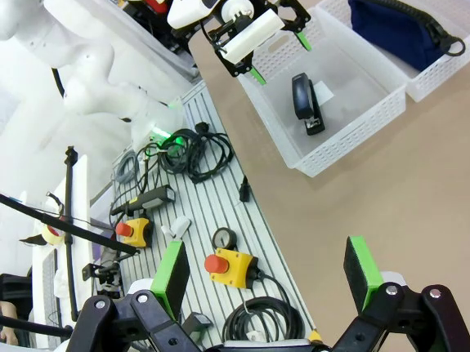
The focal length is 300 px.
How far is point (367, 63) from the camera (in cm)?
47.5
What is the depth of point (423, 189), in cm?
37.9
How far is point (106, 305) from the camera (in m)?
0.084
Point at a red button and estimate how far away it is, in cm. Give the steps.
Location: (217, 264)
Opposite edges: (204, 264), (228, 264)
Size in pixels = 228 − 204 = 24 px
Real size ≈ 4.8 cm
Distance = focal length × real size ÷ size in pixels = 300 × 4.8 ÷ 24 = 60.0 cm
